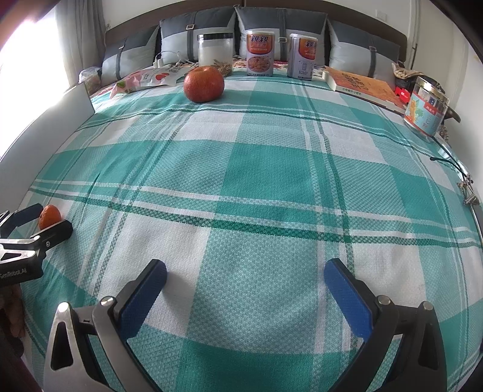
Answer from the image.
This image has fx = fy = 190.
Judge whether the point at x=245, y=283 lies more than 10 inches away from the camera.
no
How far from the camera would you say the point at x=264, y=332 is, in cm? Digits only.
8.6
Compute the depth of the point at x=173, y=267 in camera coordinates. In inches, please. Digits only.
4.3
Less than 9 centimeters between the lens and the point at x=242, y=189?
no
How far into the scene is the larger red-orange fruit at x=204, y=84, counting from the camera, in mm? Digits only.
228
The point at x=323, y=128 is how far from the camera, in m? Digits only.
0.206
